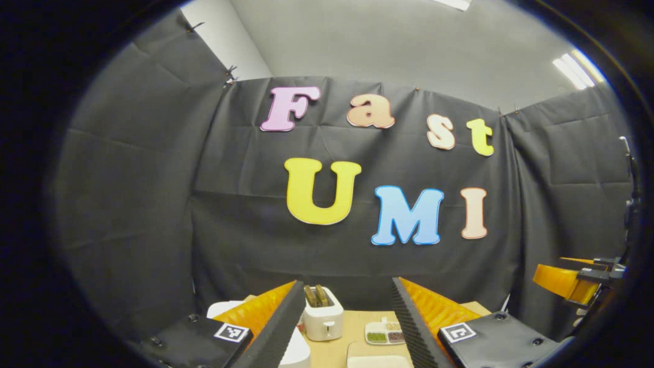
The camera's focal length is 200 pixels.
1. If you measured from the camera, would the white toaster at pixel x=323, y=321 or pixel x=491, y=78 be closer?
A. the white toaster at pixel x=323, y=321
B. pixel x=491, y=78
A
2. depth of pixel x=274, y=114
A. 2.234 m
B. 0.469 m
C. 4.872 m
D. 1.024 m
D
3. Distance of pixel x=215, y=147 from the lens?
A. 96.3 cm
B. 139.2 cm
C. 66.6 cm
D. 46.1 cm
A
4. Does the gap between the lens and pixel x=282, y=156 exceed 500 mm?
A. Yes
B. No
A
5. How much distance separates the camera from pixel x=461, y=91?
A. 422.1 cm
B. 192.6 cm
B
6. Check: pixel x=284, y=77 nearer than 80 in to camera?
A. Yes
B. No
A
